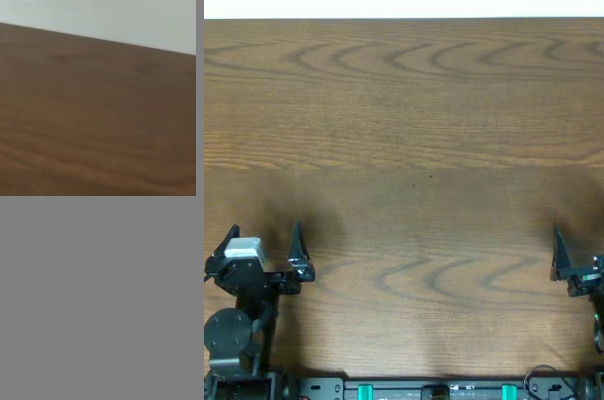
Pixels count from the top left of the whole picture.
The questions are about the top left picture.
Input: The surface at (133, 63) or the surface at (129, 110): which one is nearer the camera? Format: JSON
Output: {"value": "surface at (129, 110)"}
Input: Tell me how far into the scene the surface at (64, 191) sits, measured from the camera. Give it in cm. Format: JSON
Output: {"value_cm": 31.4}
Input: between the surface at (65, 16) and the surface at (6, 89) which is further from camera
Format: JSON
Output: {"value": "surface at (65, 16)"}
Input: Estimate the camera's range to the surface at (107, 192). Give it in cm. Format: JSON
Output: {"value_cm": 31.8}
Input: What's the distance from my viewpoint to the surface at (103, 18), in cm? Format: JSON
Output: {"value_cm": 59.1}
